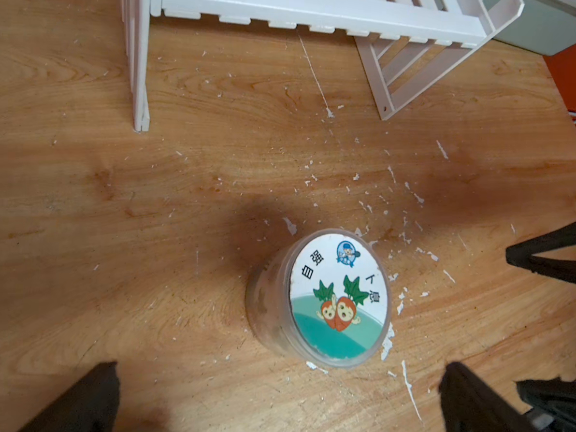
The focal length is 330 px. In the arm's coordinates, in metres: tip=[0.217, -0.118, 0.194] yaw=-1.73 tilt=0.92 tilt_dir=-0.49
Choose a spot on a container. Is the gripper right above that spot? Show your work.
Container: pixel (317, 295)
Where the gripper would land: (185, 350)
Offset right in the image ≈ 0.067 m
Offset up in the image ≈ 0.033 m
Image right, in the arm's axes = (cos(yaw), sin(yaw)) = (cos(-1.73), sin(-1.73)) = (-0.159, -0.987)
Image up, in the arm's axes = (-sin(yaw), cos(yaw)) = (0.987, -0.159)
Move = offset right × image right + offset up × image up = 0.067 × (-0.159, -0.987) + 0.033 × (0.987, -0.159) = (0.022, -0.071) m
New position = tip + move = (0.217, -0.118) + (0.022, -0.071) = (0.239, -0.189) m
Length of the move = √(0.022² + (-0.071)²) = 0.074 m
Lined up (within 0.02 m)? 0.074 ≥ 0.02, so no
